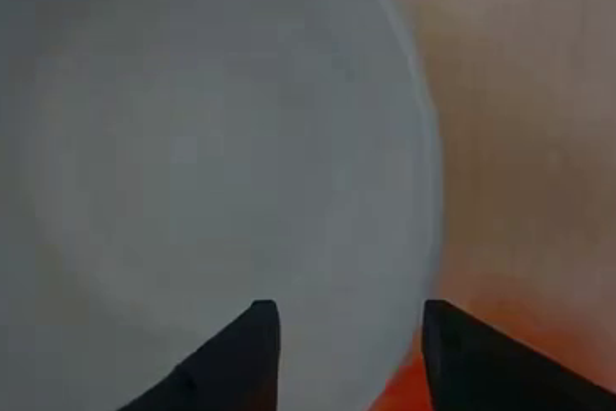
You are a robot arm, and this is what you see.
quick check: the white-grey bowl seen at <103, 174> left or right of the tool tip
left
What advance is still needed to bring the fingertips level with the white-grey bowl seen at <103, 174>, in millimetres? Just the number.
93
